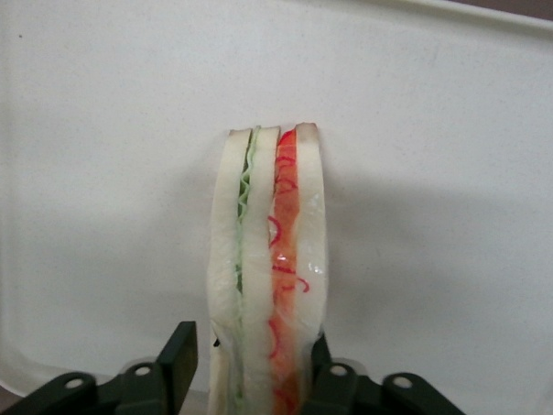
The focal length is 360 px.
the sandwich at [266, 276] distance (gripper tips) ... 0.043 m.
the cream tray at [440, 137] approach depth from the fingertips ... 0.036 m.
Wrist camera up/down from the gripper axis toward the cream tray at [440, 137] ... Up.
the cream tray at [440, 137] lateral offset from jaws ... Right by 0.097 m.
